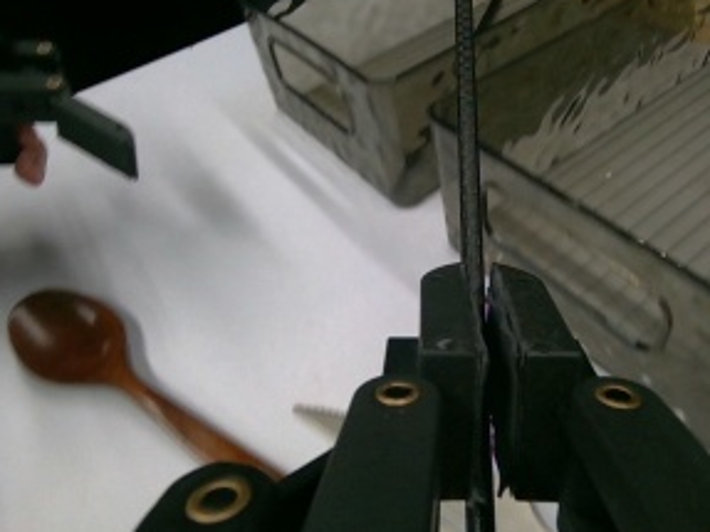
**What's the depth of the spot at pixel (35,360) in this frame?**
It's 25.4 cm away.

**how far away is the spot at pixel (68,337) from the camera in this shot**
Close to 25.6 cm.

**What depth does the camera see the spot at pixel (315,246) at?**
28.5 cm or so.

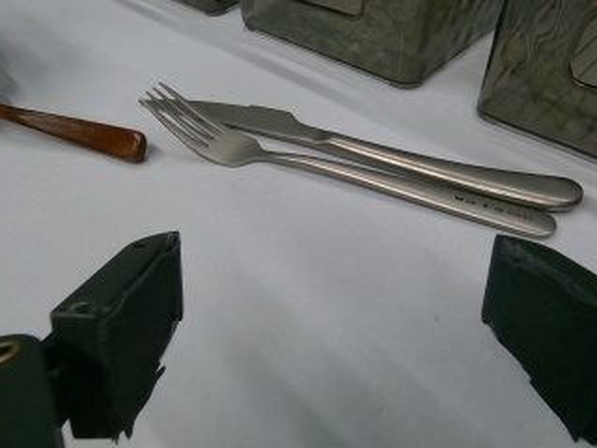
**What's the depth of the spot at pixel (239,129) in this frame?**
It's 21.6 cm away.

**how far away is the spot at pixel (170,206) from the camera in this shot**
Close to 18.4 cm.

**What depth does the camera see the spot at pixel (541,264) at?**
7.9 cm or so.

